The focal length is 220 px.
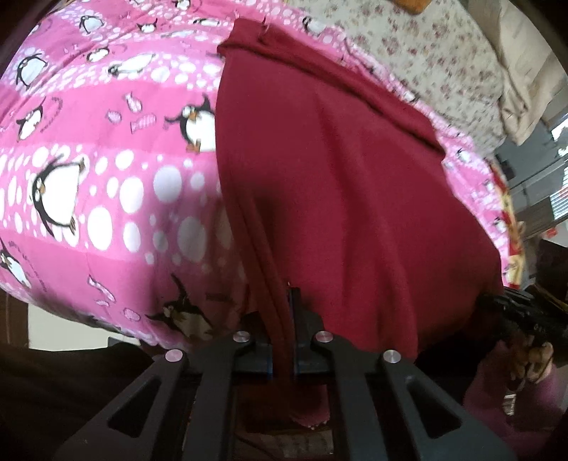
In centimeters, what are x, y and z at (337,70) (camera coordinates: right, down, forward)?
(8.0, -25.2, 24.9)

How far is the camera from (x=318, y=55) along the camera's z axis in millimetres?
251

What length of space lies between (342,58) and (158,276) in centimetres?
52.8

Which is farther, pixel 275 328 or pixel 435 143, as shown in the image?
pixel 435 143

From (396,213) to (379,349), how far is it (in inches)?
4.49

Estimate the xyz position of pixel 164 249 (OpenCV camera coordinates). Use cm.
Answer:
(-6.9, 0.7, 11.3)

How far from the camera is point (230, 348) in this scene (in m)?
0.07

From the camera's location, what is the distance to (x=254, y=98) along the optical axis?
0.15m

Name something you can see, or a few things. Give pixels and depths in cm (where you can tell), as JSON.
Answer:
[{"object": "dark red garment", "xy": [337, 184], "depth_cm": 15.2}, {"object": "pink penguin-print quilt", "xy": [107, 170], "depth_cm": 9.9}, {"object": "floral sheet", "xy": [426, 60]}]

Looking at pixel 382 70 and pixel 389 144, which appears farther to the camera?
pixel 382 70

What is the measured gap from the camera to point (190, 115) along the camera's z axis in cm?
13.2

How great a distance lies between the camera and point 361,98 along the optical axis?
0.830 ft

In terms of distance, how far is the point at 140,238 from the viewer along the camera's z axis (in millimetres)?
106

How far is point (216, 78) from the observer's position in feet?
0.51

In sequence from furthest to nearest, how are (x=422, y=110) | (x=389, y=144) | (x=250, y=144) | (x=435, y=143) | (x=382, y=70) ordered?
1. (x=422, y=110)
2. (x=382, y=70)
3. (x=435, y=143)
4. (x=389, y=144)
5. (x=250, y=144)

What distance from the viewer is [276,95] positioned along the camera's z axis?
166mm

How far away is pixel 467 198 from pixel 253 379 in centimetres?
50.5

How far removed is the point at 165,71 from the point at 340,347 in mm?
237
